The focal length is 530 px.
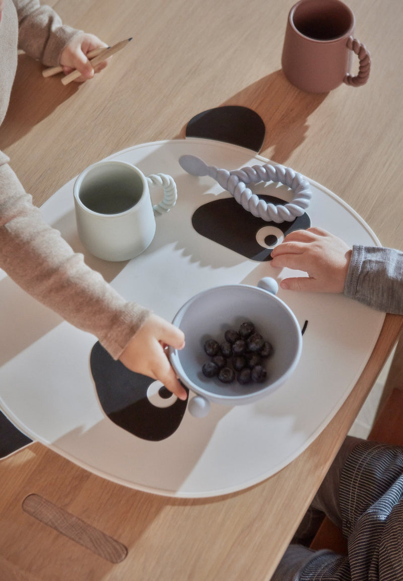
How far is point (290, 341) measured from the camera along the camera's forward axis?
0.56 meters

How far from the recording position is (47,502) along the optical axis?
1.86 ft

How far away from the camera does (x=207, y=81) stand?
0.83 metres

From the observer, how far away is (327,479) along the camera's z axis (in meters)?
0.86

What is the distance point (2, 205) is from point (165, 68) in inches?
15.5

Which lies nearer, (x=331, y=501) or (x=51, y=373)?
(x=51, y=373)

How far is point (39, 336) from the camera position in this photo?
0.65 meters

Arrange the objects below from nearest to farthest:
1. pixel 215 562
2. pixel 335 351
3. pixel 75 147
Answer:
pixel 215 562 → pixel 335 351 → pixel 75 147

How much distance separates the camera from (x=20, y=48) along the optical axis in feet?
2.74

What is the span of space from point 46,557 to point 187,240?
397 millimetres

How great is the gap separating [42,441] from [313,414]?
30cm

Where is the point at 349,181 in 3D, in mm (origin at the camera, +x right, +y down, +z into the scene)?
(205, -152, 743)

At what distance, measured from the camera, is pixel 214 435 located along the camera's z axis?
0.58 meters

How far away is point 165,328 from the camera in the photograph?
0.55 m

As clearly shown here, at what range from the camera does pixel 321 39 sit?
31.2 inches

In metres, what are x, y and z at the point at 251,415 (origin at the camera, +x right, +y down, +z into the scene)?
(0.05, 0.14, 0.59)

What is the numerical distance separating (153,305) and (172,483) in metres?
0.21

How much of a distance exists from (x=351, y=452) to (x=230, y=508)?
32cm

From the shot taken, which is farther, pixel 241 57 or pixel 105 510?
pixel 241 57

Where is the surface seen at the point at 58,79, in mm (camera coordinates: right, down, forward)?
(-224, -331, 840)

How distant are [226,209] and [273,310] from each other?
20cm

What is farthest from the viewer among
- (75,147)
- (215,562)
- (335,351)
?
(75,147)

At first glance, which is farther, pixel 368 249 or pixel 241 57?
pixel 241 57
